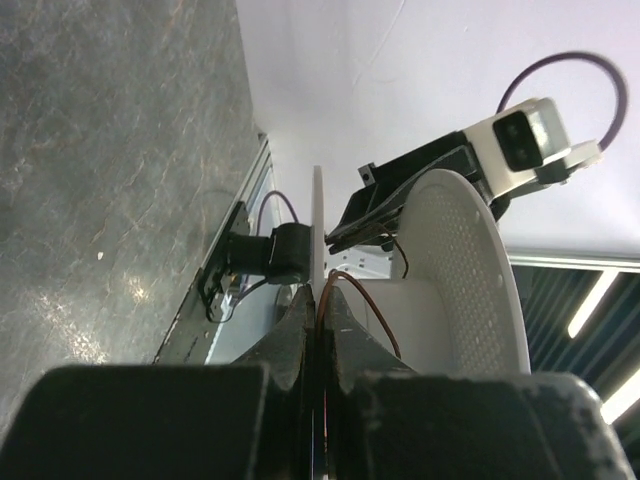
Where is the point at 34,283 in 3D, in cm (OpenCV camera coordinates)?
(-20.2, 3.0, 26.9)

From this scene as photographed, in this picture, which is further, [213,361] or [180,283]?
[213,361]

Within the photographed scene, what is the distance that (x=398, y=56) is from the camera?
0.676 meters

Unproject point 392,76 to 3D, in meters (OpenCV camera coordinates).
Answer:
(0.119, -0.295, 0.700)

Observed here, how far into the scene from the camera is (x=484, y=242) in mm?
145

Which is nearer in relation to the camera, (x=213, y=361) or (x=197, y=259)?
(x=197, y=259)

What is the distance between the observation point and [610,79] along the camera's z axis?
663mm

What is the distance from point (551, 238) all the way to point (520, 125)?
2.452 ft

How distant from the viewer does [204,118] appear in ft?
1.714

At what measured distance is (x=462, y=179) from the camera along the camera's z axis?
0.165 metres

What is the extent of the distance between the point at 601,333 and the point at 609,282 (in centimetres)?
41.9

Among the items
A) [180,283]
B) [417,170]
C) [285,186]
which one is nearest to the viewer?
[417,170]

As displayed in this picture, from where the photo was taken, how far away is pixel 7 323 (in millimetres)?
250

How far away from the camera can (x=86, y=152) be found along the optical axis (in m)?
0.311

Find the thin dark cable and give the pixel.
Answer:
[372,311]

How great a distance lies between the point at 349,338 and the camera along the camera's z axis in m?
0.092

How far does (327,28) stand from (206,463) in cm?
72.4

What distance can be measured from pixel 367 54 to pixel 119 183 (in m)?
0.494
